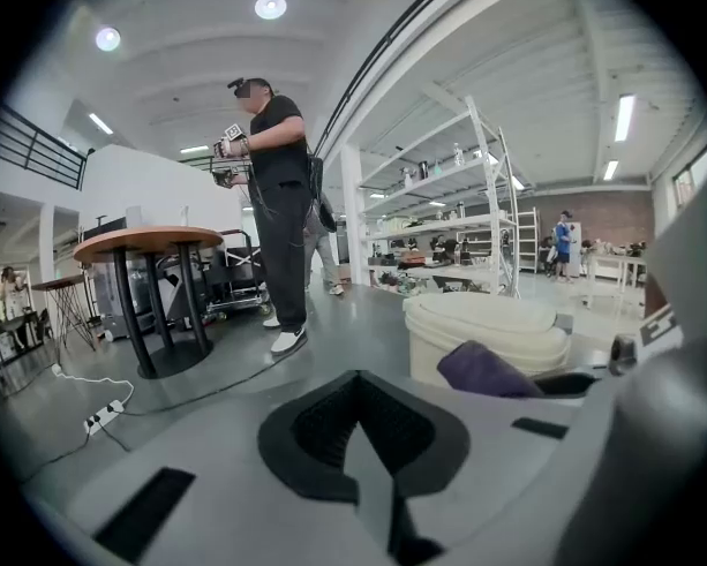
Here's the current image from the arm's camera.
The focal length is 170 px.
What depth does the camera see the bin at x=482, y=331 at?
Approximately 18.9 centimetres.
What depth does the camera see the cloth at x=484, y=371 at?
Approximately 13.7 centimetres.
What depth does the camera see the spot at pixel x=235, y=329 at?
Approximately 130.7 centimetres.
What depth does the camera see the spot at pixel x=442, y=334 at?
Approximately 23.8 centimetres.
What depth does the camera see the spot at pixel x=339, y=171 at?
Approximately 339.1 centimetres.
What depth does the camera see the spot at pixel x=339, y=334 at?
Approximately 112.5 centimetres.
